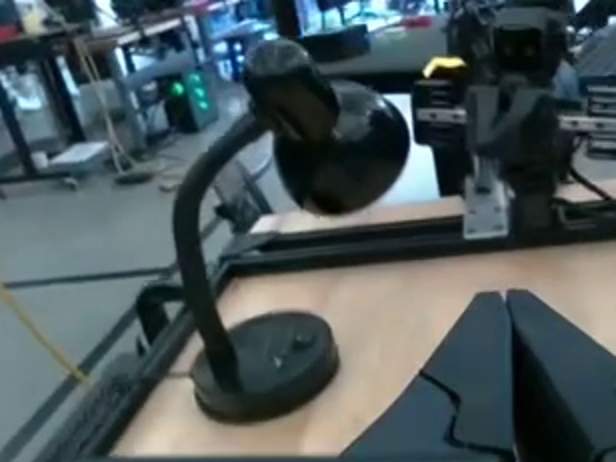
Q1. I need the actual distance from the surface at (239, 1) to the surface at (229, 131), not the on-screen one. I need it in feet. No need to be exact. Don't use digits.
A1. Seventeen feet.

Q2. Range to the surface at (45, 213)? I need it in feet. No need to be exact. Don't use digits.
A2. Fourteen feet.

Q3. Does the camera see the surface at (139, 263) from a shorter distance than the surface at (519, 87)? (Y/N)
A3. N.

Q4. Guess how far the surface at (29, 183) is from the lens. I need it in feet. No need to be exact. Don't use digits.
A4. Sixteen feet.

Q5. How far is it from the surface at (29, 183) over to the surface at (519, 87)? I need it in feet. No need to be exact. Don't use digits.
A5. Sixteen feet.

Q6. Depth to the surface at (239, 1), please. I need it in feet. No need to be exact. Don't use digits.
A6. Eighteen feet.

